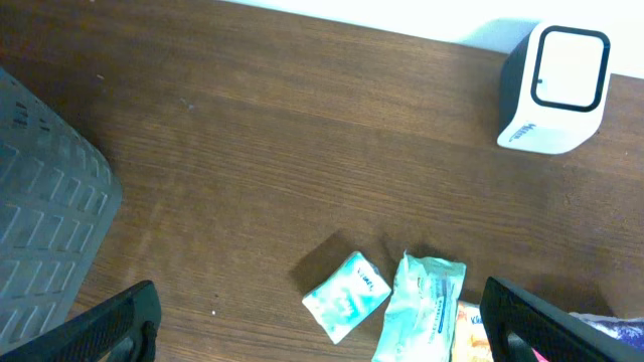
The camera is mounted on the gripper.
> With the gripper opened to 4 centimetres, will the packet at <347, 297> fit between the fingers?
no
> How long is the packet at <347, 297> from one end to the other? I need it in cm. Roughly is fine. Just the number.
8
> What is the depth value of the packet at <347, 297>? I need it in cm. Roughly is fine. Just the number.
32
